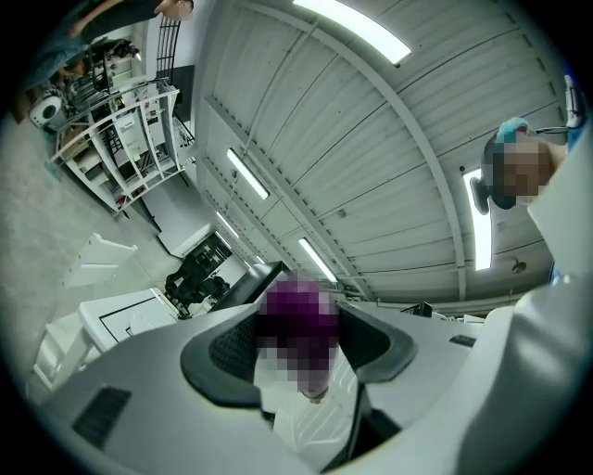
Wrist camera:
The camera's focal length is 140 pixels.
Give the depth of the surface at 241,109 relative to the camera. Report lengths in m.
1.839
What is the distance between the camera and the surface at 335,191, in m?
1.983
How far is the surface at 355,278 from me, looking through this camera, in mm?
2807
